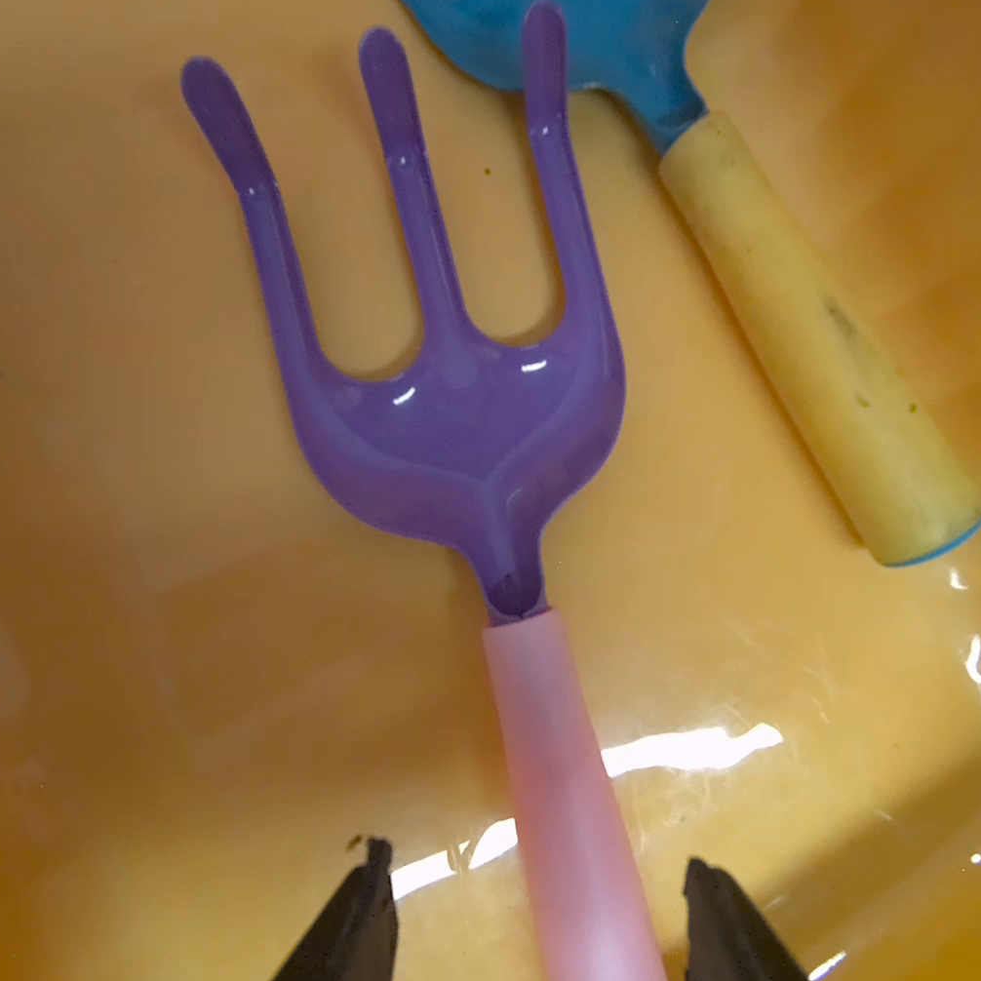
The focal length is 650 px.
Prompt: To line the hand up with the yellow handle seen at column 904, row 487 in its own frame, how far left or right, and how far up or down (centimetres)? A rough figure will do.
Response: 8 centimetres to the right and 3 centimetres up

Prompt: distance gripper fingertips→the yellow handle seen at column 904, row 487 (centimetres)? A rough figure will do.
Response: 11 centimetres

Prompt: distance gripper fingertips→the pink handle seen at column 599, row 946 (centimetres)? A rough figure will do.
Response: 4 centimetres

